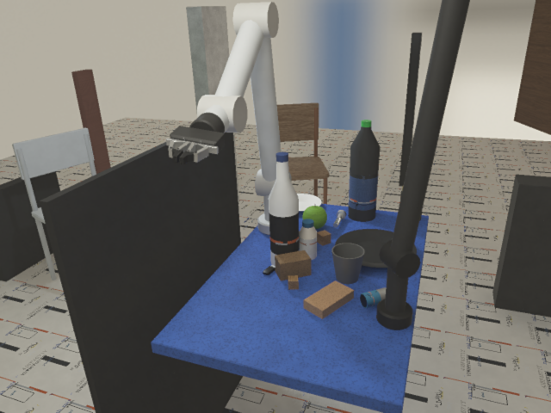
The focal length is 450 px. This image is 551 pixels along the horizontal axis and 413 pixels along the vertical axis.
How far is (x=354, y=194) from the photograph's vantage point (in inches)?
54.39

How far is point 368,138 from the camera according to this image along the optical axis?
1.31m

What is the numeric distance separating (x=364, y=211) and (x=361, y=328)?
0.52m

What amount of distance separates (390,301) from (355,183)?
0.52 meters

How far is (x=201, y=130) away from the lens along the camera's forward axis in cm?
89.7

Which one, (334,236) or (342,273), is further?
(334,236)

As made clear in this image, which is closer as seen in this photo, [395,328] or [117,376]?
[395,328]

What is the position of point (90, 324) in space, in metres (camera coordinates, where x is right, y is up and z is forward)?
(-0.415, -0.266, 1.002)

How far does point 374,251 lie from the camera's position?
4.011ft

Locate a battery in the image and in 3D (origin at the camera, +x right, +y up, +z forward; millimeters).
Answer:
(372, 298), at (215, -203, 987)

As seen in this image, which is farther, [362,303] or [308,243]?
[308,243]

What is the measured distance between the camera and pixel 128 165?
106.3cm

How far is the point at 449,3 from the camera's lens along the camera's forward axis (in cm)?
71.2

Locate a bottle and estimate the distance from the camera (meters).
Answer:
(308, 238), 1.174 meters

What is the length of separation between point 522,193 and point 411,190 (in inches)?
59.40

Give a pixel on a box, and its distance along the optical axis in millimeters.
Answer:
(328,299), 993 millimeters

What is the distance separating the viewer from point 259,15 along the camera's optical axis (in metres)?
1.03

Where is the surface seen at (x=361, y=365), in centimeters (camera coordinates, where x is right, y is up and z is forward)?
(16.2, -30.0, 84.1)

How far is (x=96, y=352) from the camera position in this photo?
103.2 cm

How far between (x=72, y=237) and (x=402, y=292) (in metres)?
0.69
